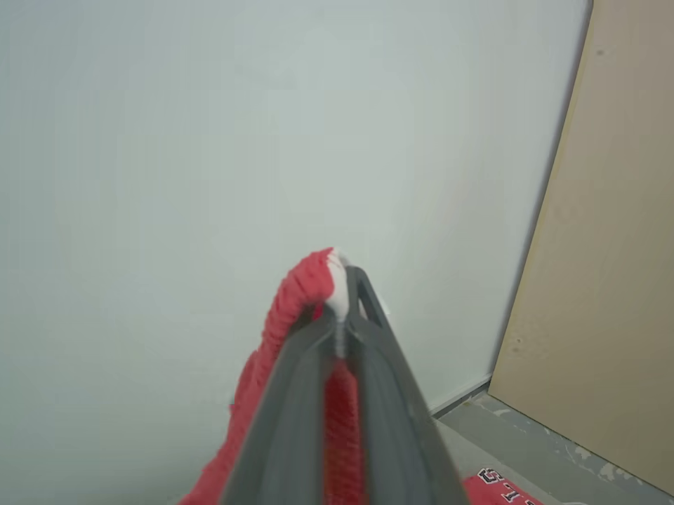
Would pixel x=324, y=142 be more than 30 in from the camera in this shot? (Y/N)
N
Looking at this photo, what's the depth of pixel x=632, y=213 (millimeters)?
Maybe 747 mm.
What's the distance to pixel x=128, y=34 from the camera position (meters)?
About 0.286 m from the camera.
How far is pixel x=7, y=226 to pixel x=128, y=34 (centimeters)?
They're about 19.4 cm apart.
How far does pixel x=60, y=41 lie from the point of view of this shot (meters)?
It's 0.260 m away.
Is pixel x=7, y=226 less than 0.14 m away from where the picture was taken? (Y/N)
N
